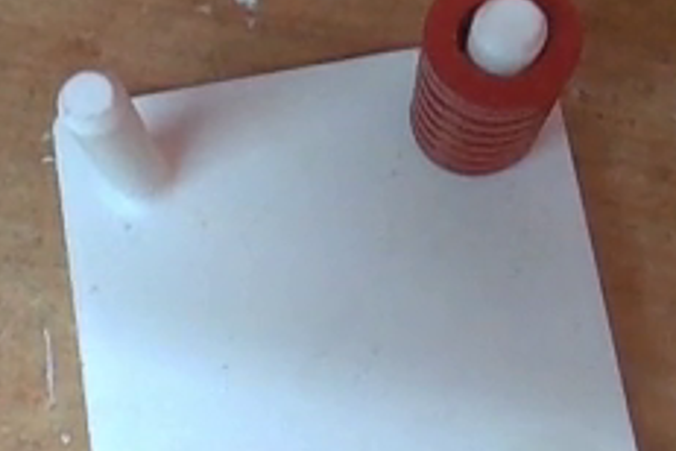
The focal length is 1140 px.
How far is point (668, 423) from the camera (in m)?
0.261
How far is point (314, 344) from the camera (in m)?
0.261
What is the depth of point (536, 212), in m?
0.260
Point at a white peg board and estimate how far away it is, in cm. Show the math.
Pixel: (352, 396)
Edge pixels: (91, 450), (619, 388)
Size in the image = sqrt((619 - 91)**2 + (450 - 388)**2) = 532 px
Actual size ~ 11.9 cm
Distance = focal length * actual size / size in the image = 1140 * 11.9 / 532 = 25.5 cm
